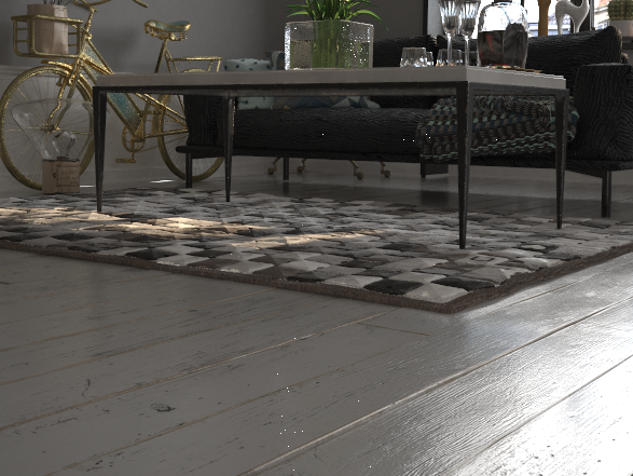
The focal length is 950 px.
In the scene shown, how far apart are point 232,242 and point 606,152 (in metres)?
1.68

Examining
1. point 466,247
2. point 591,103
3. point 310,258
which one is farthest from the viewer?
point 591,103

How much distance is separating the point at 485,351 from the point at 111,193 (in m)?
2.89

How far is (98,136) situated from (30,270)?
45.6 inches

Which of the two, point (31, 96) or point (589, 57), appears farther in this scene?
point (31, 96)

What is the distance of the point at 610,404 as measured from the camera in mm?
1258

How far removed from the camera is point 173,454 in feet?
3.44

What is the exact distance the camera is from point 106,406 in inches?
48.0

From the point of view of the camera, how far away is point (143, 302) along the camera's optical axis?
1.88 m

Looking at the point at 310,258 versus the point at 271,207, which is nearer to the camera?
the point at 310,258

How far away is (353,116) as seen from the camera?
428cm

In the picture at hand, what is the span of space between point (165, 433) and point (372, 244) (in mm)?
1547

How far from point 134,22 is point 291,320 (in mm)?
3759

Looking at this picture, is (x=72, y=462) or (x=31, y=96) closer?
(x=72, y=462)

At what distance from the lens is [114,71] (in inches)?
199

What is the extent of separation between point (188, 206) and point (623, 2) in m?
2.93

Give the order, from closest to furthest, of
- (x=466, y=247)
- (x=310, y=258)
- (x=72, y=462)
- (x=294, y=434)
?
(x=72, y=462) → (x=294, y=434) → (x=310, y=258) → (x=466, y=247)

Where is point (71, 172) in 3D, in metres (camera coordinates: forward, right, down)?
(4.25, -1.09, -0.30)

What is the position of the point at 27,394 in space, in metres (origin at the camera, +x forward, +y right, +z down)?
(1.26, -0.38, 0.20)

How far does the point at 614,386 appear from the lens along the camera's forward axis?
134 centimetres

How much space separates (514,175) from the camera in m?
5.88

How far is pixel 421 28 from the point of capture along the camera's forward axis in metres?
5.85

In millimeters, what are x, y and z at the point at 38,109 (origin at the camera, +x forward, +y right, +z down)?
(4065, -1196, -551)
